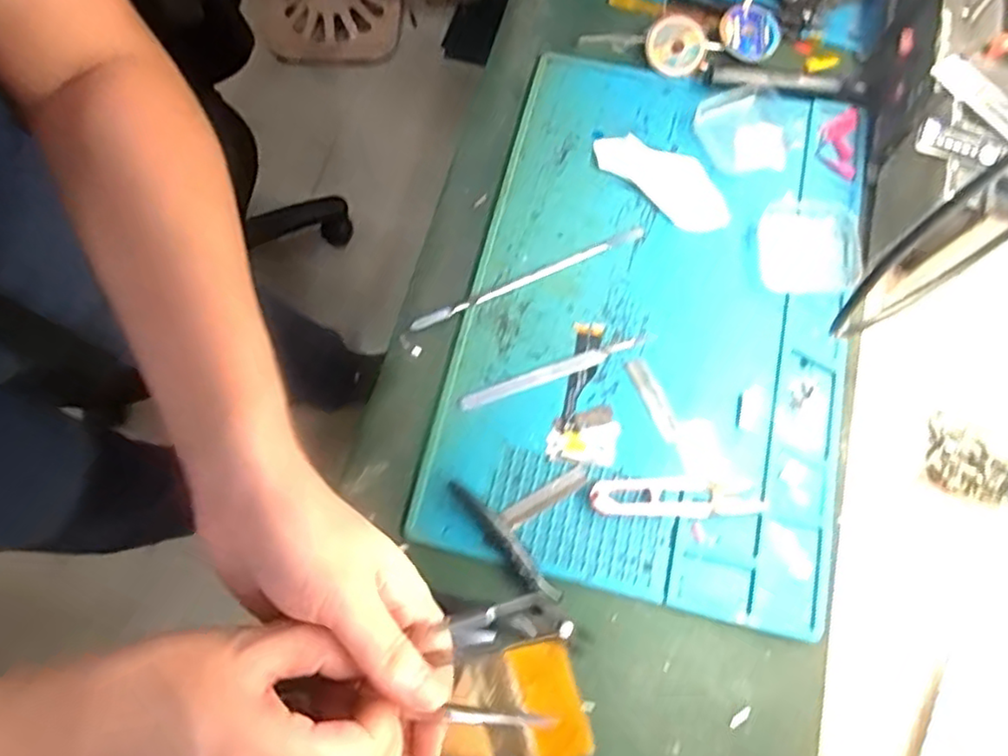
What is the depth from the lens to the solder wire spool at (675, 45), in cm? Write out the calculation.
Edge pixels: (643, 44), (708, 44)
True size parallel to the image plane ≈ 5.0 cm
Apparent size = 708 - 643 = 65 px
Focal length ≈ 640 px
Distance = focal length · true size / apparent size = 640 · 5.0 / 65 = 49.2 cm
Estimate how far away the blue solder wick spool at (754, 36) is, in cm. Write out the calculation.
Edge pixels: (749, 0), (749, 64)
True size parallel to the image plane ≈ 4.9 cm
Apparent size = 64 - 0 = 64 px
Distance = focal length · true size / apparent size = 640 · 4.9 / 64 = 49.0 cm
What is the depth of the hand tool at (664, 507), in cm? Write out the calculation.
Edge pixels: (587, 497), (765, 505)
True size parallel to the image plane ≈ 10.8 cm
Apparent size = √((765 - 587)² + (505 - 497)²) = 178 px
Distance = focal length · true size / apparent size = 640 · 10.8 / 178 = 38.8 cm
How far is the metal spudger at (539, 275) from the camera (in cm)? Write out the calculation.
Edge pixels: (408, 329), (643, 229)
True size parallel to the image plane ≈ 17.5 cm
Apparent size = √((643 - 408)² + (329 - 229)²) = 255 px
Distance = focal length · true size / apparent size = 640 · 17.5 / 255 = 43.9 cm
